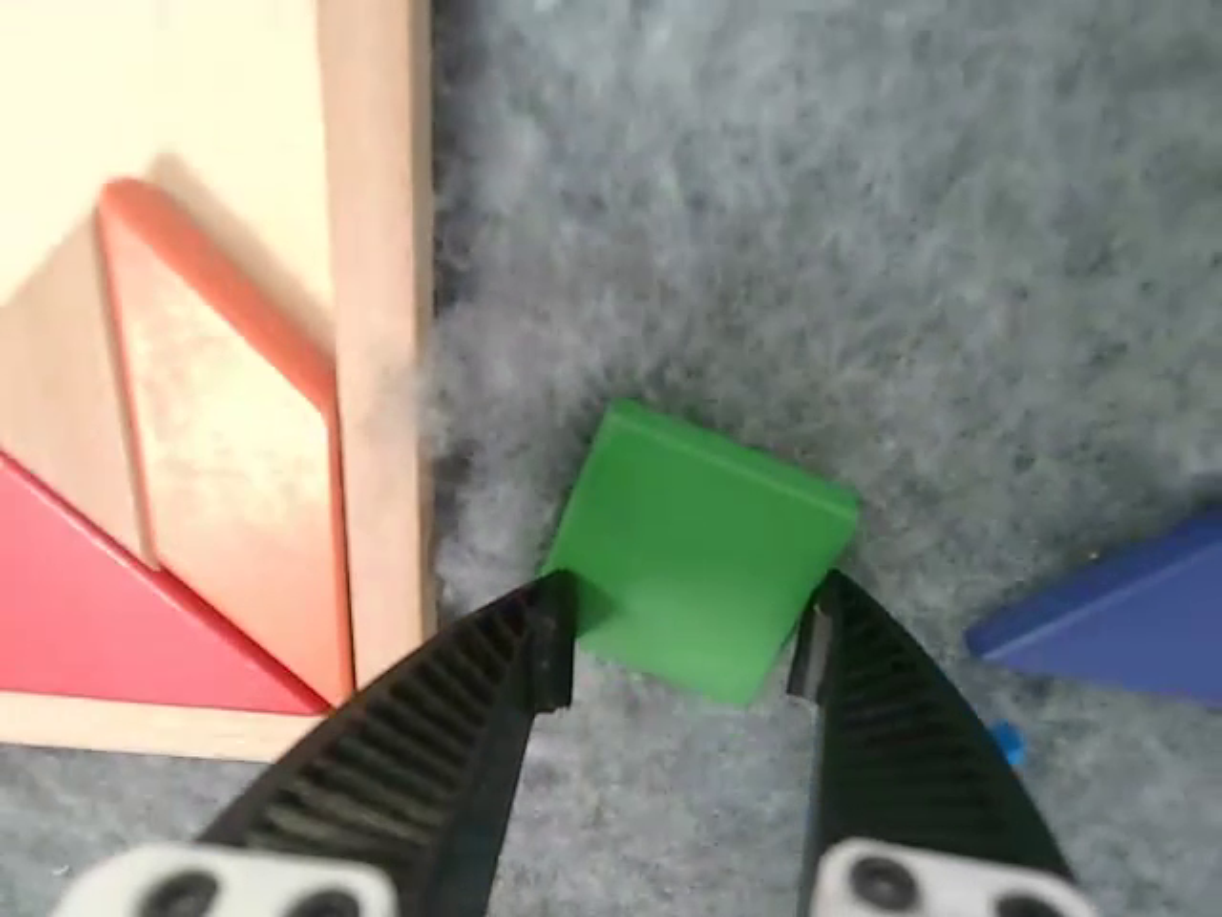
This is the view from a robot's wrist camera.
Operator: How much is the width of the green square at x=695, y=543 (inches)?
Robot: roughly 1.4 in
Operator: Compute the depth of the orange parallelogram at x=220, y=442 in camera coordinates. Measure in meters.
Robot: roughly 0.111 m
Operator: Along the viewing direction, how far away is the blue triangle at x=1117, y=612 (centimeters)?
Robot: roughly 11.6 cm
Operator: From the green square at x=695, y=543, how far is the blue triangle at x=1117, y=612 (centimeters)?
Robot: roughly 5.6 cm
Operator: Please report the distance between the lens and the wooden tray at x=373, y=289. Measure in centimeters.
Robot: roughly 10.2 cm
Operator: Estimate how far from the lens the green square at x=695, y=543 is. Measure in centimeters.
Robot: roughly 11.7 cm
